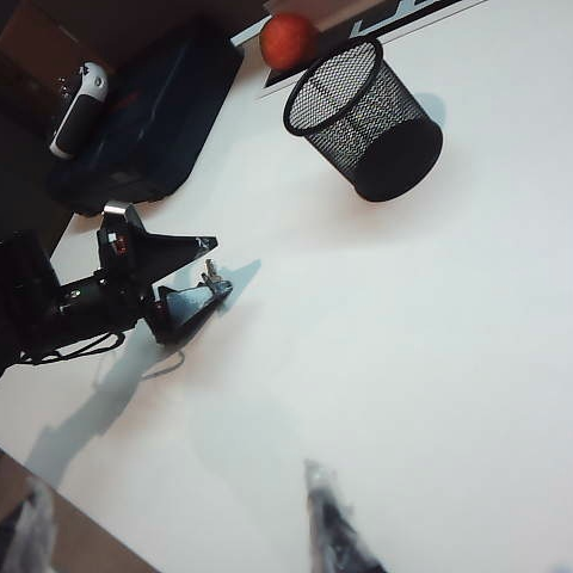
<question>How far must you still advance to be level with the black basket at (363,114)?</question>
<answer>34.4 cm along the approach axis.</answer>
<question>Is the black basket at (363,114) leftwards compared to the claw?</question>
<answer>No</answer>
